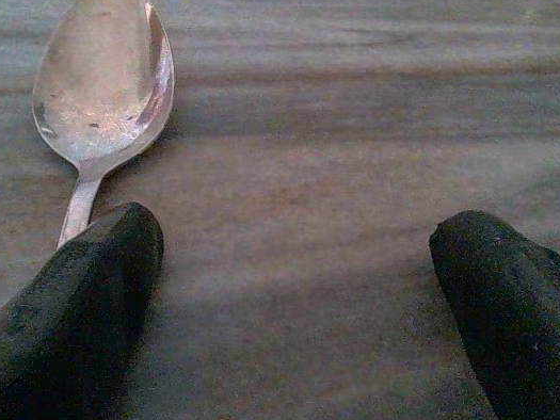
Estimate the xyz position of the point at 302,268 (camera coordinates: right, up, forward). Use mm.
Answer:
(5, -13, 97)

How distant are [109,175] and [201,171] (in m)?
0.023

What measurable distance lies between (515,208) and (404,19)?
0.318 ft

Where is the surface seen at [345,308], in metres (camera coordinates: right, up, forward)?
(0.014, -0.021, 0.092)

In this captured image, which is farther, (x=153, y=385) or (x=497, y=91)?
(x=497, y=91)

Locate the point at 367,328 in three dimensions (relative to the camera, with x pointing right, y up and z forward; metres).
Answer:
(0.018, -0.025, 0.090)

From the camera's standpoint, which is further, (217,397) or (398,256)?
(398,256)

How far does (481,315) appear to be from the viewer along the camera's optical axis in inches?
3.06

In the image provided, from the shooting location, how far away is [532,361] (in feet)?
0.212

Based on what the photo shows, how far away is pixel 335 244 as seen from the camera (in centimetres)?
10.2

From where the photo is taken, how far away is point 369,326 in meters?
0.090

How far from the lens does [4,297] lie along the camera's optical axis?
3.27 inches

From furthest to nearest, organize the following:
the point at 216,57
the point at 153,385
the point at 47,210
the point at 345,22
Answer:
the point at 345,22
the point at 216,57
the point at 47,210
the point at 153,385

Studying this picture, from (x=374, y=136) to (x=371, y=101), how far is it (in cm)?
1.7

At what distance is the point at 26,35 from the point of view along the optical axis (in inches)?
5.47

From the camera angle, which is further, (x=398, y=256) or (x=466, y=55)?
(x=466, y=55)

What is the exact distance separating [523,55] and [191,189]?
5.45 inches

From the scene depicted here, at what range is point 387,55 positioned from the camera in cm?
15.6

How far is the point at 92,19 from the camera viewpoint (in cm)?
12.0

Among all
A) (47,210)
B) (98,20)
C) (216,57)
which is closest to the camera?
(47,210)

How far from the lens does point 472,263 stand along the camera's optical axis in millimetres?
84

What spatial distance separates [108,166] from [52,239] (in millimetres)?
23

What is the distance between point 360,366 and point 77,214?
0.070m
